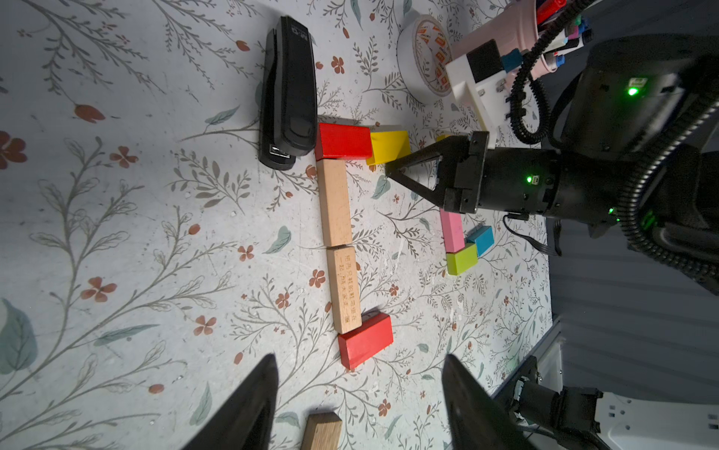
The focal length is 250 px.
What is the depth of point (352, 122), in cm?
26.5
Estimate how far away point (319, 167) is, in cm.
23.2
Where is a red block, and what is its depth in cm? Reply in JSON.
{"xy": [368, 339], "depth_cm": 25.4}
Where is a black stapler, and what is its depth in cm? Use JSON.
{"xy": [288, 113], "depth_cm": 17.4}
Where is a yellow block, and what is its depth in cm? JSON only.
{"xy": [390, 143], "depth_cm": 27.7}
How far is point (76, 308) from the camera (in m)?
0.141
